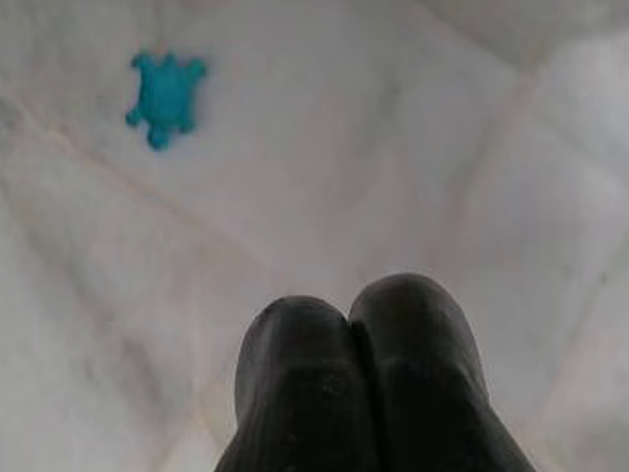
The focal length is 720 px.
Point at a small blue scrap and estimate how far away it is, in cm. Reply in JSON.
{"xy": [165, 98], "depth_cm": 67.0}
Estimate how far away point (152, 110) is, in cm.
67.2
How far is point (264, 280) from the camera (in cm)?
66.5
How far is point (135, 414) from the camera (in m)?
0.67
